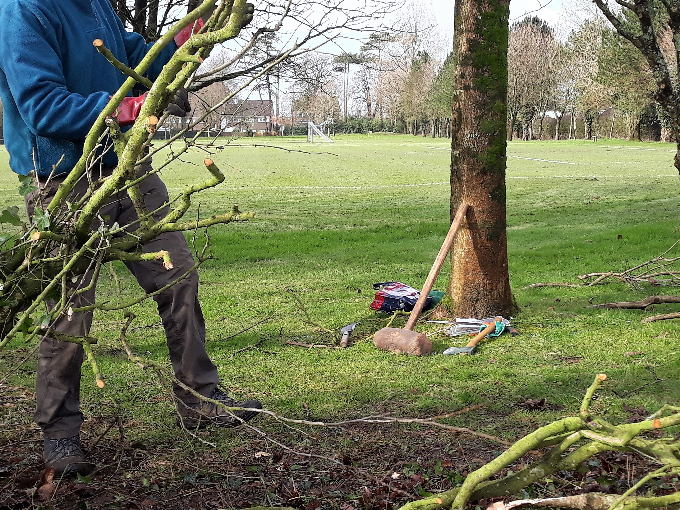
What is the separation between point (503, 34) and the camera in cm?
627

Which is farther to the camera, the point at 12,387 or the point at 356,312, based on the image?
the point at 356,312

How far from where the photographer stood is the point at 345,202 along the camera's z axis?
19642 mm

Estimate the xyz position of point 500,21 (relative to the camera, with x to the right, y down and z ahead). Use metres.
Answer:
(1.24, -1.80, 6.19)

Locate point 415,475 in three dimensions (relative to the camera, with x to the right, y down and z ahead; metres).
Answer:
(0.34, 0.98, 3.60)

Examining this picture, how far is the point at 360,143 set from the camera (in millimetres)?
61105

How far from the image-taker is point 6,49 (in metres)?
3.53

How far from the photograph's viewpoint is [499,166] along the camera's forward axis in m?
6.44

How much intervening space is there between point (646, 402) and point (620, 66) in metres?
46.2

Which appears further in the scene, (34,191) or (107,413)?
(107,413)

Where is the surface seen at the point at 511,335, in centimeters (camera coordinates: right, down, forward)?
(137, 64, 639)

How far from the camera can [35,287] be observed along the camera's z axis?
110 inches

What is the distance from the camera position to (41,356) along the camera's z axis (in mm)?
3790

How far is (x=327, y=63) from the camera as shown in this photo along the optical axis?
29.6 ft

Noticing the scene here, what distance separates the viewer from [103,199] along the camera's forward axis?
8.82ft

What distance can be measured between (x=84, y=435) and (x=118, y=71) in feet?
6.04

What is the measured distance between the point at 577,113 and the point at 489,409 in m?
73.5

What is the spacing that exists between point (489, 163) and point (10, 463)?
13.3ft

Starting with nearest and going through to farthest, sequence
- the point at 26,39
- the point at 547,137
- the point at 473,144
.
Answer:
the point at 26,39 < the point at 473,144 < the point at 547,137

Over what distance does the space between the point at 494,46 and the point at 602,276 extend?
2.92 meters

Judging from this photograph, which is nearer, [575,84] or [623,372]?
[623,372]

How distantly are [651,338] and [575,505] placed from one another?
3754 millimetres

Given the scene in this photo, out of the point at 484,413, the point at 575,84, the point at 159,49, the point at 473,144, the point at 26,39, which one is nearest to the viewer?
the point at 159,49
